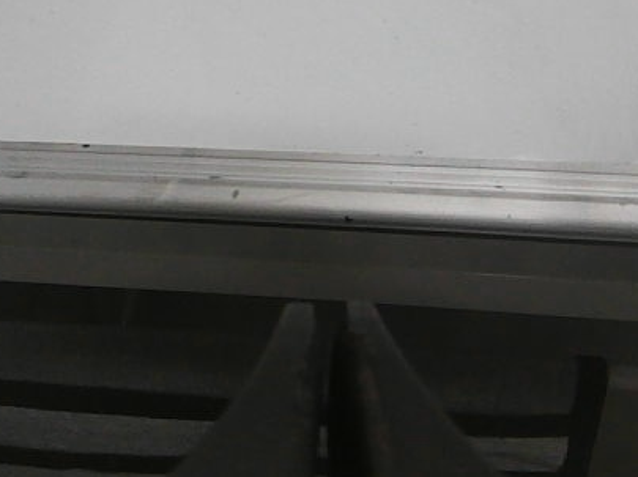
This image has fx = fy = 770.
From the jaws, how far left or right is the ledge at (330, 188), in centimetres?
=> right by 0.2
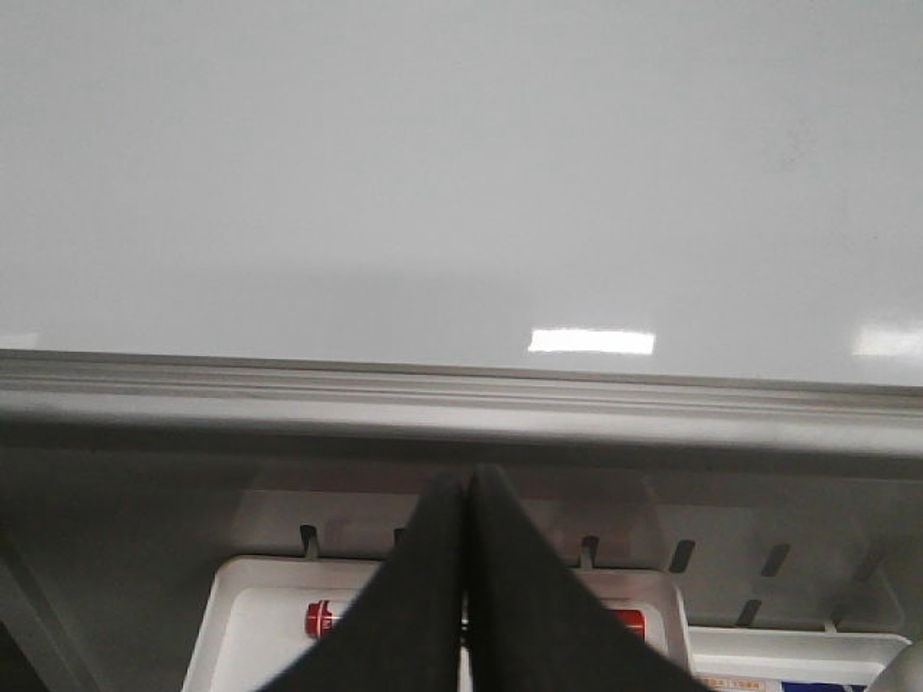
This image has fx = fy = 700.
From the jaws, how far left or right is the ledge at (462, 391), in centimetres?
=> left by 0.1
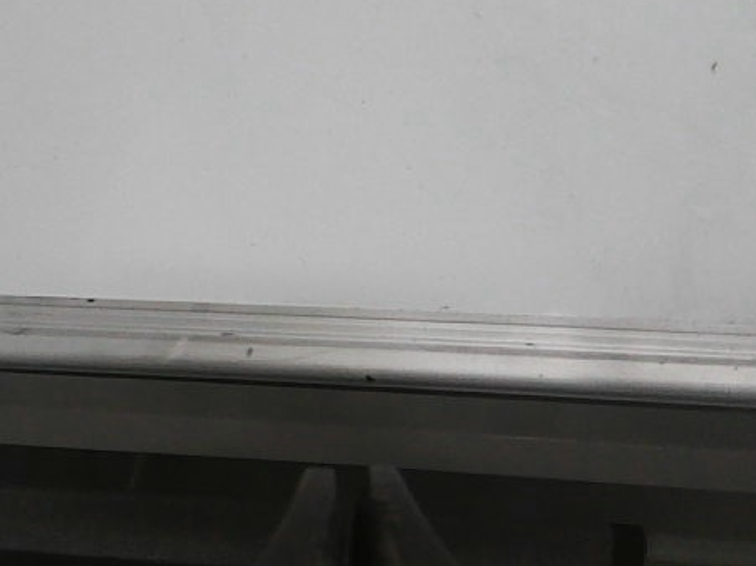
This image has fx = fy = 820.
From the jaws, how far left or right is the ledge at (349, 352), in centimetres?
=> right by 0.2
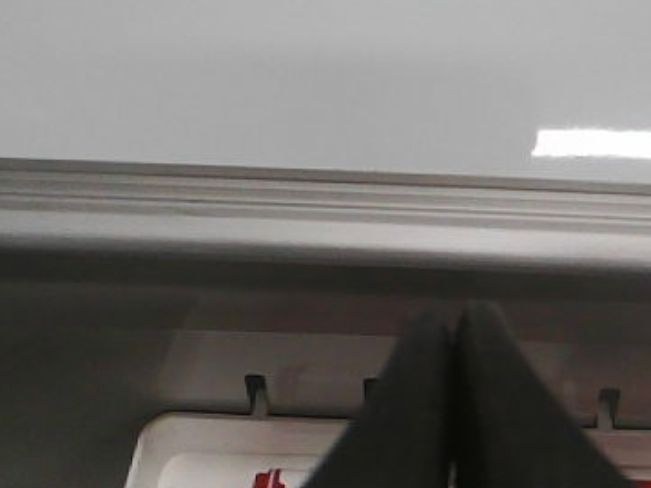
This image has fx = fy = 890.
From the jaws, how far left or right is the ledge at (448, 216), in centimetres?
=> left by 0.1
